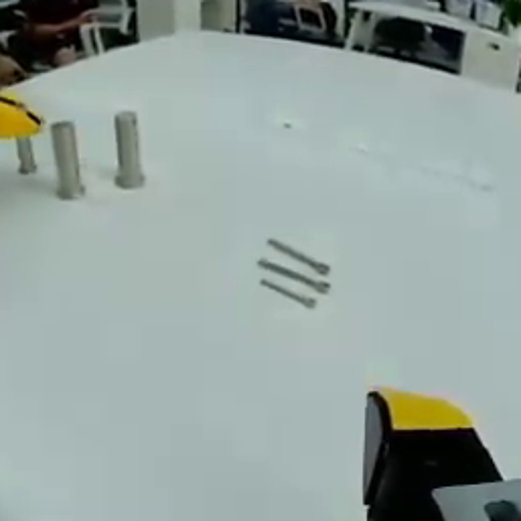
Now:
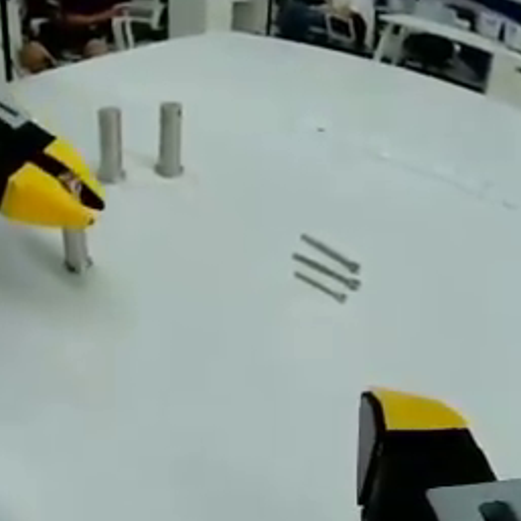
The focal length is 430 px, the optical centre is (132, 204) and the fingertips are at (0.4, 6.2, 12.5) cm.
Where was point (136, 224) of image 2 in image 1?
[100, 236]
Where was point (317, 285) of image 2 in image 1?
[285, 292]
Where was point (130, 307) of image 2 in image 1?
[100, 318]
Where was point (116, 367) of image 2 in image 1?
[85, 383]
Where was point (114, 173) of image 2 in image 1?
[73, 188]
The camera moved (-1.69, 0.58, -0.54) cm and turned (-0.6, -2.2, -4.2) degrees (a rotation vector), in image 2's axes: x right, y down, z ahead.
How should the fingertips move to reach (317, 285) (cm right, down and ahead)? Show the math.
In image 1: (285, 292)
Lens distortion: too large to triangulate
Estimated depth ≈ 25.8 cm
Right of the camera ≈ 12.1 cm
Down from the camera ≈ 5.3 cm
From the fingertips = (right, down, depth) - fingertips = (12.1, 5.3, 25.8) - (0.4, 6.2, 12.5) = (11.7, -0.9, 13.3) cm
If I closed now, would that point be between the fingertips? no
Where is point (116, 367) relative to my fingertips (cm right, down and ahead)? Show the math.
In image 1: (85, 383)
Lens distortion: too large to triangulate
Estimated depth ≈ 21.2 cm
Right of the camera ≈ -0.8 cm
Down from the camera ≈ 8.5 cm
From the fingertips = (right, down, depth) - fingertips = (-0.8, 8.5, 21.2) - (0.4, 6.2, 12.5) = (-1.2, 2.3, 8.7) cm
If I closed now, would that point be between the fingertips? no
